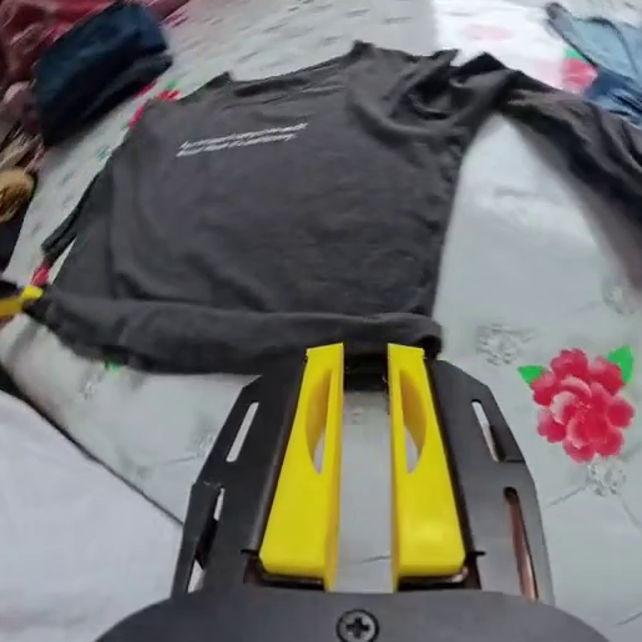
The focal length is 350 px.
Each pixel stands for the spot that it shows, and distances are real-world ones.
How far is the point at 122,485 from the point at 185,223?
289 millimetres

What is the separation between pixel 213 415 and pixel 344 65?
49.5 centimetres

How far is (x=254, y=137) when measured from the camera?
16.49 inches

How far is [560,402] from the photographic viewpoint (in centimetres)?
20.4

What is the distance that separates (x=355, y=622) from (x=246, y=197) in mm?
386

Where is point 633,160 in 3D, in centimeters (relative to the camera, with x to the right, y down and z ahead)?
(25.3, -14.3, 20.2)

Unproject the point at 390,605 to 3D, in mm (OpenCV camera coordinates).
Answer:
(10, 43, 42)

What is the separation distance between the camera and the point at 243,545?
5.8cm

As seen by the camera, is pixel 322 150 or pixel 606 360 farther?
pixel 322 150

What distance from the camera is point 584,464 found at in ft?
0.59

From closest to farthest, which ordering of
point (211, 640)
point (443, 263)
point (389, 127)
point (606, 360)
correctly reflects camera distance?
point (211, 640) → point (606, 360) → point (443, 263) → point (389, 127)

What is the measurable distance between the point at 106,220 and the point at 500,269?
1.723 feet

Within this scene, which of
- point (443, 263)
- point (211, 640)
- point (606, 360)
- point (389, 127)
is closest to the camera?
point (211, 640)

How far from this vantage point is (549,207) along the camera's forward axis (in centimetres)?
26.1

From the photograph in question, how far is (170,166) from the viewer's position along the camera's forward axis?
1.508 feet

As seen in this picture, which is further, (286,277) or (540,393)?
(286,277)

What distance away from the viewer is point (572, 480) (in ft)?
0.59

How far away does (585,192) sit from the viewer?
255mm

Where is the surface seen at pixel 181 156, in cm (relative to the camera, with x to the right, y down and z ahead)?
(-20.2, -24.0, 46.2)

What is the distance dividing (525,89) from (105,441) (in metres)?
0.58

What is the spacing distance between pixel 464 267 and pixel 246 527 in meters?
0.26

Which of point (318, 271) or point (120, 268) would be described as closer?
point (318, 271)

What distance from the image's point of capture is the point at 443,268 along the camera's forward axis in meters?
0.27
